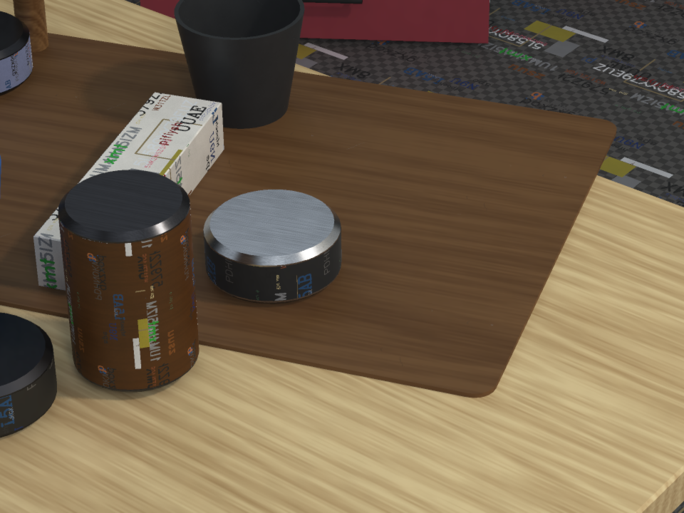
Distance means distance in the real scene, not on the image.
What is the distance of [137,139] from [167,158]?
33 millimetres

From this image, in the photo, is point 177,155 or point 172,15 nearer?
point 177,155

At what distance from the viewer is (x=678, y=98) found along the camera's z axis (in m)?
2.949

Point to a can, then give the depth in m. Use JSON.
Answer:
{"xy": [272, 246], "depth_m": 1.274}

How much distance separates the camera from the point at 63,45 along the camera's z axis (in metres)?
1.571

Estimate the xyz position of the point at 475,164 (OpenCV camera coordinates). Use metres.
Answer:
(0.090, -0.062, 1.419)

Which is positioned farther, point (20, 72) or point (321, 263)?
point (20, 72)

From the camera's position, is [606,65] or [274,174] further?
[606,65]

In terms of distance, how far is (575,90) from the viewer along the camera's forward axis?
2974 millimetres

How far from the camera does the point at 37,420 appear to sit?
1190 millimetres

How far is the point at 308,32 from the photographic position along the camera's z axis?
309.3 centimetres

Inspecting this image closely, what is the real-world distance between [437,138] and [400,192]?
0.076m

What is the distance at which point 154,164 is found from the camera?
4.436 ft

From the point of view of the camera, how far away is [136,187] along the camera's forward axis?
1.190m

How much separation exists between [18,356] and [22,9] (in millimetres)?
431

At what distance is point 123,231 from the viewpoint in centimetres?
115.2

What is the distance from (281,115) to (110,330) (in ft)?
1.097

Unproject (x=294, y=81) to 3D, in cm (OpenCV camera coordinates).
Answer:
(-3.4, -12.7, 152.0)
